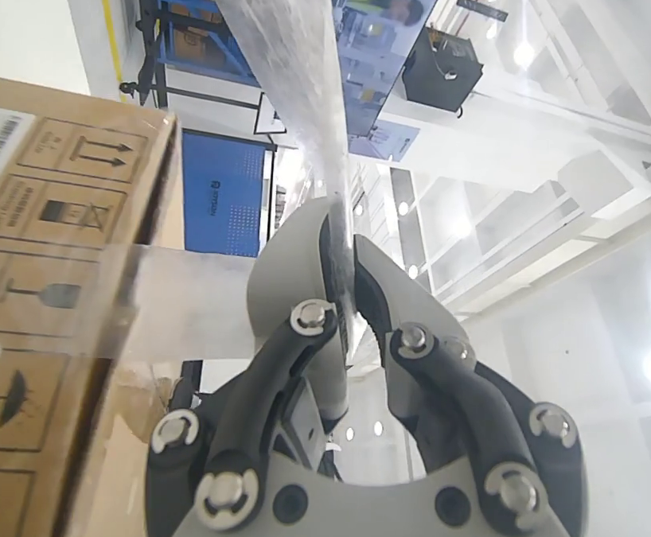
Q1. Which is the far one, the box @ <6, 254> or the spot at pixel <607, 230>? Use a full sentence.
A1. Of the box @ <6, 254> and the spot at pixel <607, 230>, the more distant from the viewpoint is the spot at pixel <607, 230>.

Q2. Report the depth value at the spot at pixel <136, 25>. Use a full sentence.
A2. The distance between the lens and the spot at pixel <136, 25> is 2.56 metres.

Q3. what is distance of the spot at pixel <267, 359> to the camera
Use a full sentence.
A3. From the viewpoint of this photo, the spot at pixel <267, 359> is 0.09 metres away.

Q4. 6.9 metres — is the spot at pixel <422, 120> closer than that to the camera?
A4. yes

